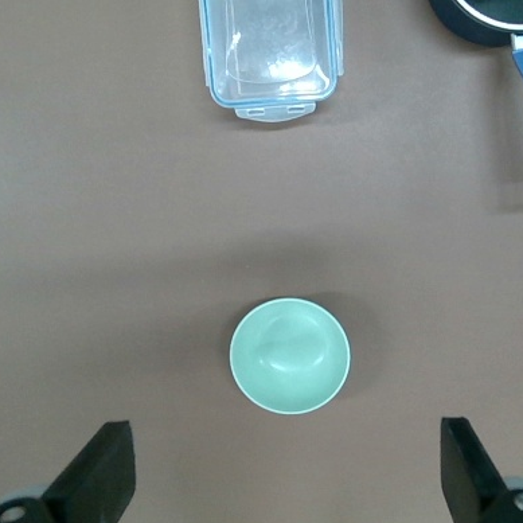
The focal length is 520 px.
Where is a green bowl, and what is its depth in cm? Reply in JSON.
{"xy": [289, 356], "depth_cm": 62.6}
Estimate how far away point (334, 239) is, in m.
0.614
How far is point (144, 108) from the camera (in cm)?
59.6
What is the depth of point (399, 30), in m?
0.579
